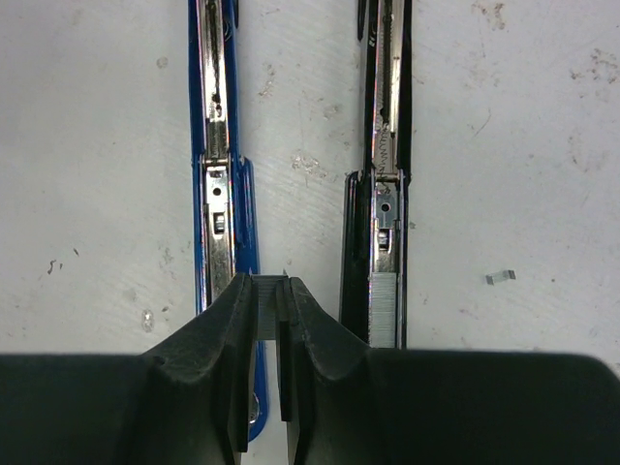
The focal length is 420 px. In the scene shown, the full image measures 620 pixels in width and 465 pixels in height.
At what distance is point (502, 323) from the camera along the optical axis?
0.23 metres

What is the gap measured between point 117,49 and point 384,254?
187 mm

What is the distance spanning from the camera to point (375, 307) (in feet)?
0.67

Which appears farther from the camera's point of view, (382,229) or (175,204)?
(175,204)

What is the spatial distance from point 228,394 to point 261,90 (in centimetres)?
19.6

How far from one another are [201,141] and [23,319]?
0.14m

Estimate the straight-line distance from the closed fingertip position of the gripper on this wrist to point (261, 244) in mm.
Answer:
83

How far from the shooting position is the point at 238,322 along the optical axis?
0.10 meters

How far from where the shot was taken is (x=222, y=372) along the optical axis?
0.07 m

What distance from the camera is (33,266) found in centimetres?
22.3

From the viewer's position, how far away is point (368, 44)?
212mm

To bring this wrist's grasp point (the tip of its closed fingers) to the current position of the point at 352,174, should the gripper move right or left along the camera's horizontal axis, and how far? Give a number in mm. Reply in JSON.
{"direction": "right", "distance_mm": 38}

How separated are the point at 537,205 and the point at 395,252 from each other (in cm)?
9.2

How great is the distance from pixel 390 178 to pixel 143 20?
166 mm

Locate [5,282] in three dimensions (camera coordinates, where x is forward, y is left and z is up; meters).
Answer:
(0.221, 0.172, -0.028)

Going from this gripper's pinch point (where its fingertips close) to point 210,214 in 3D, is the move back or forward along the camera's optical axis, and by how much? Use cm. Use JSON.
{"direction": "forward", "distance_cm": 5.5}

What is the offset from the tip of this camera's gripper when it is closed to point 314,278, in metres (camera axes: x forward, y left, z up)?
(0.082, -0.018, -0.007)

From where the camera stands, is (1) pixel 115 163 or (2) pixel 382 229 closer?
(2) pixel 382 229

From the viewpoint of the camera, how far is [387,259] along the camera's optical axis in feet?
0.68

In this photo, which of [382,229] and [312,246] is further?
[312,246]

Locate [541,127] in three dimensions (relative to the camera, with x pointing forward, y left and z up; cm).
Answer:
(24.1, -12.7, 5.8)

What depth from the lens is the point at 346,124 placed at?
23.6 cm

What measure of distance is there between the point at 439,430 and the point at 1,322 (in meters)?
0.27

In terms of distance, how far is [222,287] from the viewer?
20.2cm

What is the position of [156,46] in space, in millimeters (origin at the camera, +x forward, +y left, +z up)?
(232, 88, 106)
